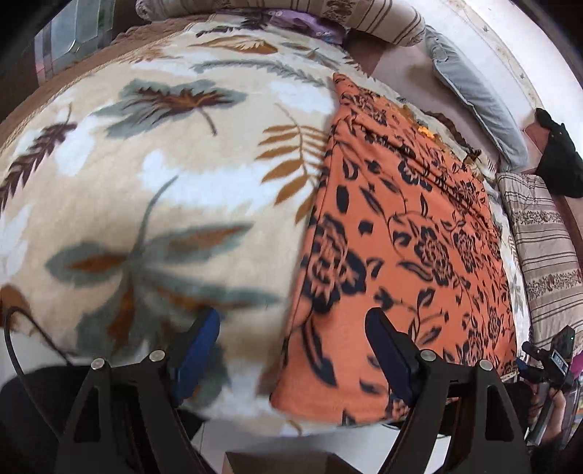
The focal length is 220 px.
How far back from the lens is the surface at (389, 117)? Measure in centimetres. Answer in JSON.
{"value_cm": 31.5}
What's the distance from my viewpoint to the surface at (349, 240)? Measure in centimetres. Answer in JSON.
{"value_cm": 16.9}
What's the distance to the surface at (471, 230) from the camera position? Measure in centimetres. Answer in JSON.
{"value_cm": 27.2}
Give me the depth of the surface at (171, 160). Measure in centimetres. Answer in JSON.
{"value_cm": 14.2}
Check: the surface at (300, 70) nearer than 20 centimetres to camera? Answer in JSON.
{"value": false}
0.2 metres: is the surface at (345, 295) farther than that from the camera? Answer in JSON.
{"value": false}
